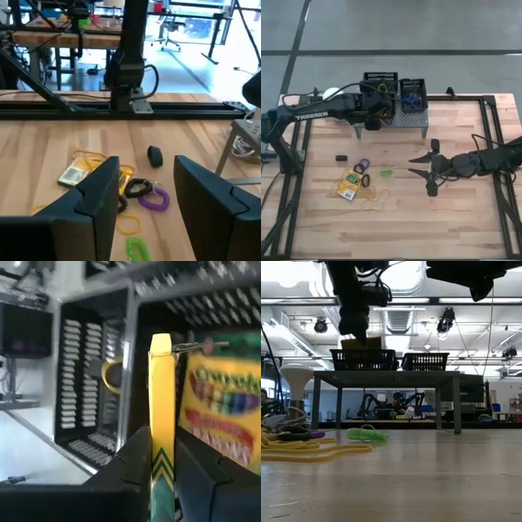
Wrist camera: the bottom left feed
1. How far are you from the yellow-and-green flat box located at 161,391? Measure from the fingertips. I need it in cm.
My estimate: 2.8 cm.
